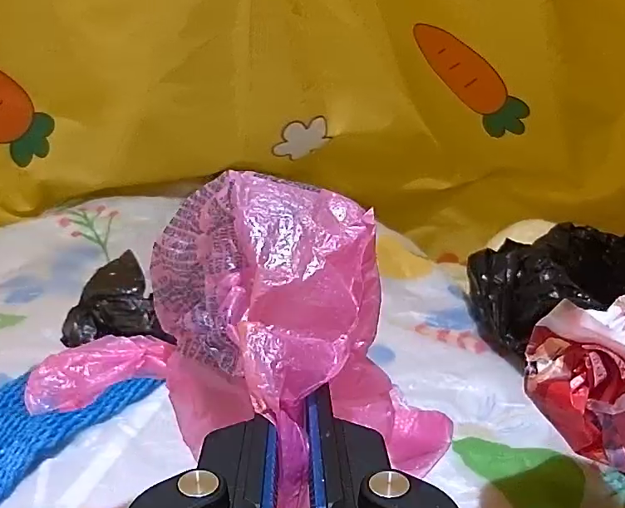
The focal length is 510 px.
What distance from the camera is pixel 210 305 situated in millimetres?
117

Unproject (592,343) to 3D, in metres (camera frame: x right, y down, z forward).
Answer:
(0.103, 0.032, 0.164)

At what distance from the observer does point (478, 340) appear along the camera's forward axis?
0.377 metres

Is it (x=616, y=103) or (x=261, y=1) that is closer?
(x=261, y=1)

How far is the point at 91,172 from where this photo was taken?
0.500 m

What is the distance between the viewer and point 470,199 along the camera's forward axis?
67.0cm

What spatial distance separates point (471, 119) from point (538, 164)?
10.0cm

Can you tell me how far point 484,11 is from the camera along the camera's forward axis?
0.485 m

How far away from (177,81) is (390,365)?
1.058ft

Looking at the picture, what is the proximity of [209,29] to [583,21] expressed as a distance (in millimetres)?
414

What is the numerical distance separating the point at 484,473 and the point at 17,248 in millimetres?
445

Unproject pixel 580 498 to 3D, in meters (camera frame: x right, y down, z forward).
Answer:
(0.151, 0.135, 0.230)

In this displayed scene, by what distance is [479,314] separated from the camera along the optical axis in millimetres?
402

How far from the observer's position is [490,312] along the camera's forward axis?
381mm

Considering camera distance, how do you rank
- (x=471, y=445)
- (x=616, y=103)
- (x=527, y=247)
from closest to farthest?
(x=471, y=445) < (x=527, y=247) < (x=616, y=103)

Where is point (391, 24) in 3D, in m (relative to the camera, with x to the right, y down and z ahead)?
(0.098, -0.278, 0.565)

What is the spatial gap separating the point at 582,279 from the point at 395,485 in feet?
1.447

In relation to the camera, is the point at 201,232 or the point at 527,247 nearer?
the point at 201,232

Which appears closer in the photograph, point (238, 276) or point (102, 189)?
point (238, 276)

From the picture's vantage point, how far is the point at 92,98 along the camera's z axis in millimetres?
461

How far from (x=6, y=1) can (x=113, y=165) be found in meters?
0.222

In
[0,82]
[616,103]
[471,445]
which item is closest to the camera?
[471,445]

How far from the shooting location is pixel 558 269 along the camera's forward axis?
351 mm
